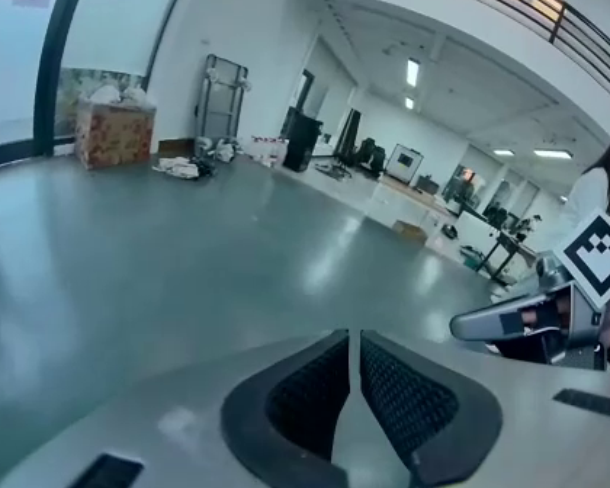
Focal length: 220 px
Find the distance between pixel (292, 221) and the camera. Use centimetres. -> 178 centimetres
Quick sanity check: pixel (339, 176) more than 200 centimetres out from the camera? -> Yes
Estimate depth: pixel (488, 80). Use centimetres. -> 190 centimetres
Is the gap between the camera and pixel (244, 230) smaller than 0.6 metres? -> No
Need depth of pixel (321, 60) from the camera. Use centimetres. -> 358 centimetres
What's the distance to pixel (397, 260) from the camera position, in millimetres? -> 1769 millimetres
